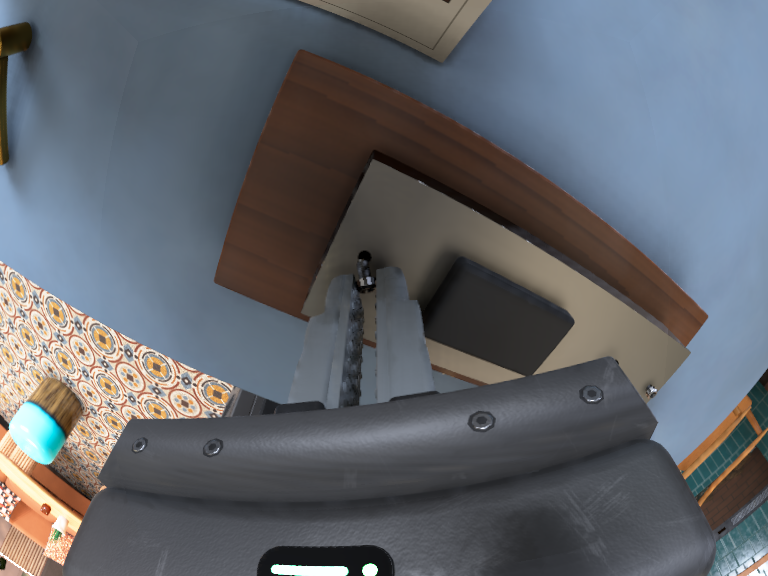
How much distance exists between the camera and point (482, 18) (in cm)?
16.9

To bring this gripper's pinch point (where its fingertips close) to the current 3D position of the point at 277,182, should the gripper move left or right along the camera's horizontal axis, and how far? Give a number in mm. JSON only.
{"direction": "left", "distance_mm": 48}

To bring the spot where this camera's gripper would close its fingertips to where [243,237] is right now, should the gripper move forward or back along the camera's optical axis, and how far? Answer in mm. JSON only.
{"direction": "forward", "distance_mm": 35}

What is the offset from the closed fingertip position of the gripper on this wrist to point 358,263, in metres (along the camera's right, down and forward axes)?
(-0.004, -0.011, -0.006)

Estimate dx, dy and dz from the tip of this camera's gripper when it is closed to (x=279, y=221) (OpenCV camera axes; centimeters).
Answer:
(-4.9, -3.7, 3.2)

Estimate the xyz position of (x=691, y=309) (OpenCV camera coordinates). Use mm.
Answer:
(248, 17, 220)

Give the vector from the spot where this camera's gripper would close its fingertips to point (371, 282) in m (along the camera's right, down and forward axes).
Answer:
(0.001, -0.004, -0.011)

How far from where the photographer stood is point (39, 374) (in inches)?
57.19

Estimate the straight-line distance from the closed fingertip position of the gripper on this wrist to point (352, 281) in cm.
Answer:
1.3

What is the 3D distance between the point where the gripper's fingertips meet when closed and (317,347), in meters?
0.05

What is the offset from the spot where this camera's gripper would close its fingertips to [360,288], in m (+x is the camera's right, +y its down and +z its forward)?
(-0.003, -0.001, -0.011)

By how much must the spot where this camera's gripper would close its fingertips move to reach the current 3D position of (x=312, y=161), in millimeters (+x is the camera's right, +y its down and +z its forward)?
(-29, -64, 17)

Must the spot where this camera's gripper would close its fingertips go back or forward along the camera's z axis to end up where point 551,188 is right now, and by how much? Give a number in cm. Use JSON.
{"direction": "forward", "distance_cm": 2.5}

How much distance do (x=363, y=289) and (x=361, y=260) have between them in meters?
0.01

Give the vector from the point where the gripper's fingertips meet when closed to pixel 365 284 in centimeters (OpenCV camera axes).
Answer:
(-0.1, -0.3, -1.2)

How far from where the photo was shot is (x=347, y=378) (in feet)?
0.32

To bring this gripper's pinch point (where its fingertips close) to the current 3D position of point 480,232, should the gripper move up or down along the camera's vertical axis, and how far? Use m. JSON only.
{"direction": "up", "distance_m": 0.025}

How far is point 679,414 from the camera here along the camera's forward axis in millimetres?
358
